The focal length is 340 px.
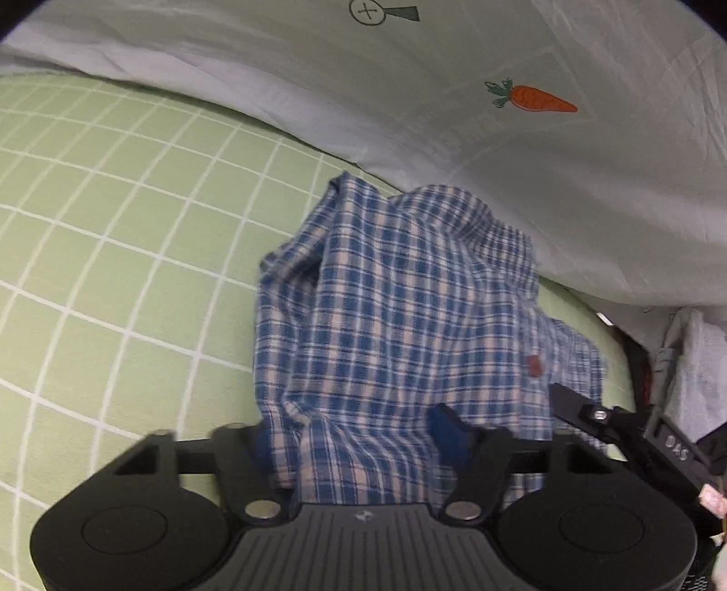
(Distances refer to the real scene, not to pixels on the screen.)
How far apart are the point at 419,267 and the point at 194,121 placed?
21.3 centimetres

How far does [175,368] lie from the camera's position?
0.142 meters

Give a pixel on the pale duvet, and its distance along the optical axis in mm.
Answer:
(455, 68), 191 mm

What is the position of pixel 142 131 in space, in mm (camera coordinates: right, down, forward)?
(-161, -144, 176)

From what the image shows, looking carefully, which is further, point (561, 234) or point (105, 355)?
point (561, 234)

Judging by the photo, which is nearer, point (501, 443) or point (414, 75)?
point (501, 443)

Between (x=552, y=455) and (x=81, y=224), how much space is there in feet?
0.779

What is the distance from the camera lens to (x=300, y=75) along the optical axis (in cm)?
21.5

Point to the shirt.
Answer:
(391, 328)

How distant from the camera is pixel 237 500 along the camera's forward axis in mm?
62

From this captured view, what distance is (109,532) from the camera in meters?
0.042

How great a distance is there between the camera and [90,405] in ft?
0.369

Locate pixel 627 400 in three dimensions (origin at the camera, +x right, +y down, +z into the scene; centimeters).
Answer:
(46.1, 12.4, 44.3)

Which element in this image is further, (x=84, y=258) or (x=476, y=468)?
(x=84, y=258)

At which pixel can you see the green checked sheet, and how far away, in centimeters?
[114, 237], 14.5 centimeters

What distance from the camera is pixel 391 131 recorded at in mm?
257

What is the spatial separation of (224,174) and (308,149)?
0.085 meters

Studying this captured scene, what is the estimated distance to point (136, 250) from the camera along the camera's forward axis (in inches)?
5.92

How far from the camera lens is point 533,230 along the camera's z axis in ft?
1.074

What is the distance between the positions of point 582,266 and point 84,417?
47.8 centimetres
